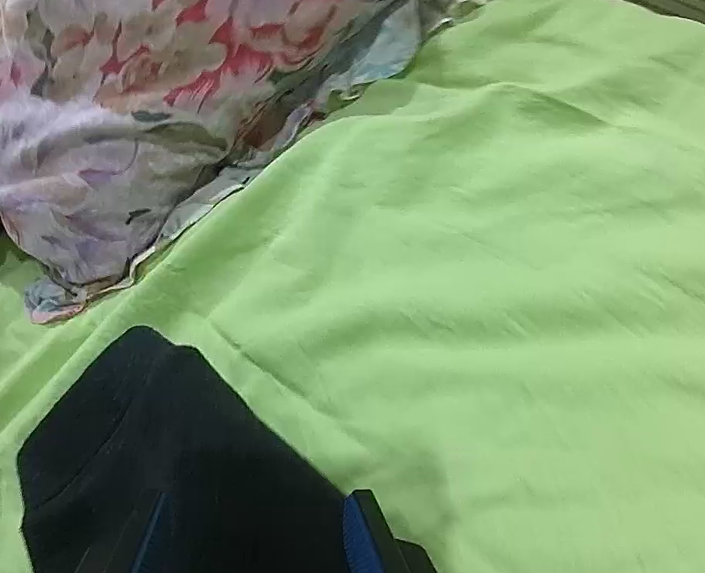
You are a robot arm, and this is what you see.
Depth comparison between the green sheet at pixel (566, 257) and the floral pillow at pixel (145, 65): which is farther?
floral pillow
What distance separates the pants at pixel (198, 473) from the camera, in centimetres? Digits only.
14.5
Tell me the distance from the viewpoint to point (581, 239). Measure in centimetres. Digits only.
15.5
